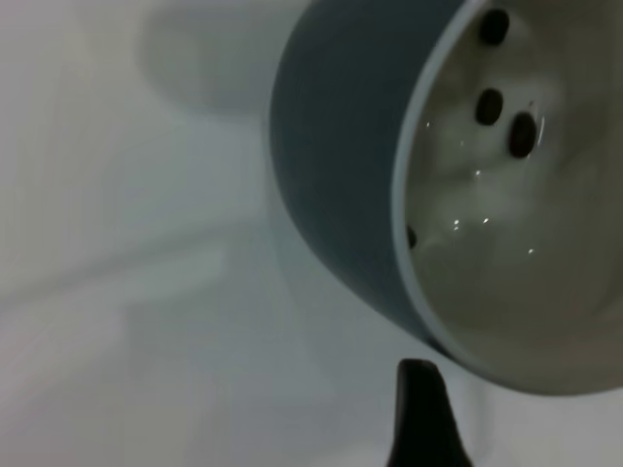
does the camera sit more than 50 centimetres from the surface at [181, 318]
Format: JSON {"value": false}
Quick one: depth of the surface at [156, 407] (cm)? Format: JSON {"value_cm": 19.1}
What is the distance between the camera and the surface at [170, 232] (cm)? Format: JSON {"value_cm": 17.5}
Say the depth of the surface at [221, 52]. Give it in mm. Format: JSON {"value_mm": 162}
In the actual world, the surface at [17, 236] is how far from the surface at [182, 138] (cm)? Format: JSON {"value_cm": 5.3}
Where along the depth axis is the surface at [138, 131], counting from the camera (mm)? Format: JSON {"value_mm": 164}
